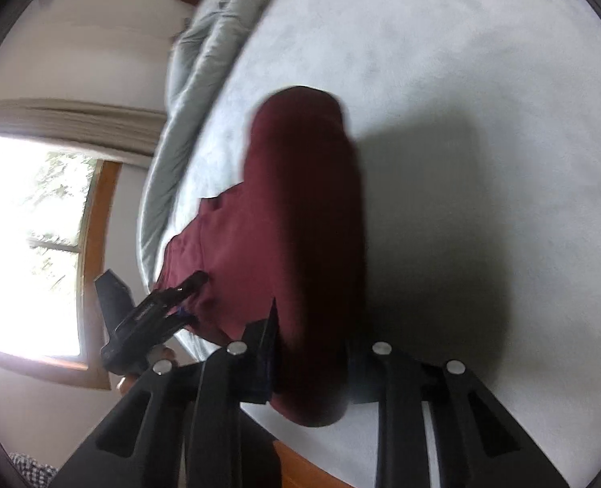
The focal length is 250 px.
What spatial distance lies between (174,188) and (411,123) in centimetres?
79.6

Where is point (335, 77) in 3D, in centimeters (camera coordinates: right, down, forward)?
(3.2, -16.2, 20.0)

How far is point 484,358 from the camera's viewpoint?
0.250 ft

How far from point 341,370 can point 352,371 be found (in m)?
0.020

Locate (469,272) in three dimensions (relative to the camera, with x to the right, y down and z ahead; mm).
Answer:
(73, 12, 90)

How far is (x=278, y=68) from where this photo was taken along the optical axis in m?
0.334

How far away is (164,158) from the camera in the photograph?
2.236 feet

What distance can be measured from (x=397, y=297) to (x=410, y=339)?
0.077 feet

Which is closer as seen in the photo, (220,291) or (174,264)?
(220,291)

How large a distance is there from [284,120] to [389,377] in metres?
0.097

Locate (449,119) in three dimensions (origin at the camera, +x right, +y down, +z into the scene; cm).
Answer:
(7.7, -6.6, 10.1)

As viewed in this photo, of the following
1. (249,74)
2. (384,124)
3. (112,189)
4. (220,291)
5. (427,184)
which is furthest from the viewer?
(112,189)

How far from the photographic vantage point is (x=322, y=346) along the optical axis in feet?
0.283

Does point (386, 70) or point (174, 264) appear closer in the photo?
point (386, 70)

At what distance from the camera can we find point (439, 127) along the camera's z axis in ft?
0.349

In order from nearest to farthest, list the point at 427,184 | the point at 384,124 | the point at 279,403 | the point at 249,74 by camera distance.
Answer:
the point at 279,403, the point at 427,184, the point at 384,124, the point at 249,74

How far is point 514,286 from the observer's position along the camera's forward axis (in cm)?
7.0

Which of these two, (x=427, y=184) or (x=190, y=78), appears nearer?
(x=427, y=184)

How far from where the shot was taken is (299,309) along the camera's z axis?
0.087 meters

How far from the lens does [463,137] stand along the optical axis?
94 millimetres

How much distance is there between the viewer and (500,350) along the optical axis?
0.070 m

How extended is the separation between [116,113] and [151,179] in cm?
96.1

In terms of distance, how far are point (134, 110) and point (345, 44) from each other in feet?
5.114
